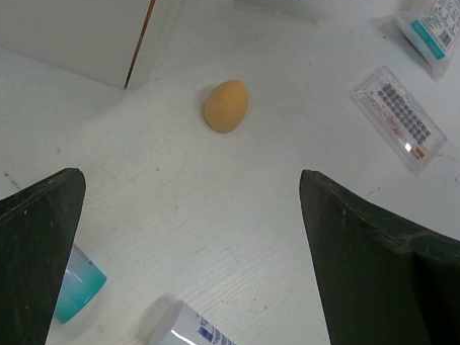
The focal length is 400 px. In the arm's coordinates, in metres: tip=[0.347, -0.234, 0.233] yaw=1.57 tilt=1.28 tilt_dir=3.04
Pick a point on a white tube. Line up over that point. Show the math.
White tube: pixel (183, 340)
Going straight down, the gripper lands at: (120, 240)
Gap right in the picture ≈ 0.048 m
Gap up in the picture ≈ -0.075 m
Picture right, in the arm's axes = (cos(yaw), sin(yaw)) = (cos(1.57), sin(1.57)) = (0.001, 1.000)
Picture up, in the arm's axes = (-sin(yaw), cos(yaw)) = (-1.000, 0.001)
Move = gap right · picture right + gap up · picture up = 0.048 · (0.001, 1.000) + (-0.075) · (-1.000, 0.001) = (0.075, 0.048) m
New position = tip + move = (0.347, -0.234) + (0.075, 0.048) = (0.422, -0.186) m
Length of the move = √(0.075² + 0.048²) = 0.089 m
Lined up already (within 0.02 m)? 0.089 ≥ 0.02, so no
